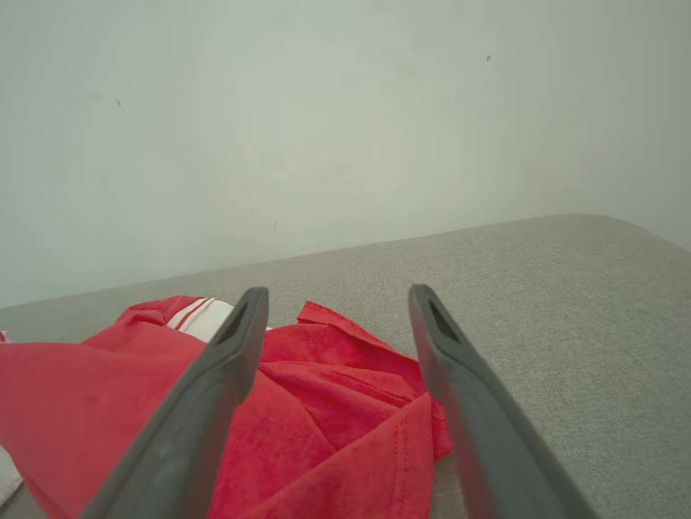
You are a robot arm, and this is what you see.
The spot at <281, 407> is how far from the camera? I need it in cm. 21.0
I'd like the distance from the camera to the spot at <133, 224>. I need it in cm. 63.7
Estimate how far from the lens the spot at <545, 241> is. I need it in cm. 39.5
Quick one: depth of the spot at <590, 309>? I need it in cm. 27.1
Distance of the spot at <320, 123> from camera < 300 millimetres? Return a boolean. False
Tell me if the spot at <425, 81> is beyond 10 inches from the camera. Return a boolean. True
